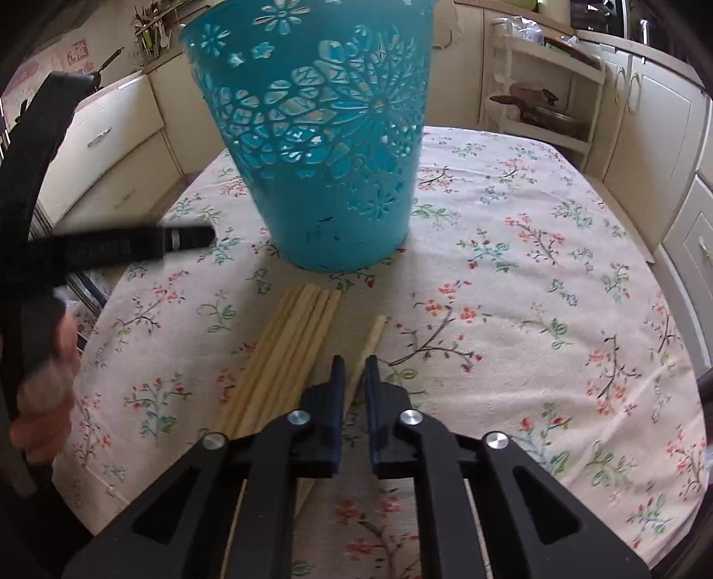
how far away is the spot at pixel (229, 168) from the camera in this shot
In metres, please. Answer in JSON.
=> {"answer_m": 0.291}
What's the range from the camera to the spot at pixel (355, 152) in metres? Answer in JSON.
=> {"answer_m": 0.108}
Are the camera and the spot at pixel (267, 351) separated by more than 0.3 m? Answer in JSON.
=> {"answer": false}
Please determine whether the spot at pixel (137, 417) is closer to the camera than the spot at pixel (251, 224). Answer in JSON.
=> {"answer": true}
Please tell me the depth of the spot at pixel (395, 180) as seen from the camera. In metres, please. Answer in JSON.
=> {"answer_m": 0.132}
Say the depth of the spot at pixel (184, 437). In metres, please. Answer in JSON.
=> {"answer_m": 0.112}
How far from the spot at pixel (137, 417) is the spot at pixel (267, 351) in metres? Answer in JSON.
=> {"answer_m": 0.100}
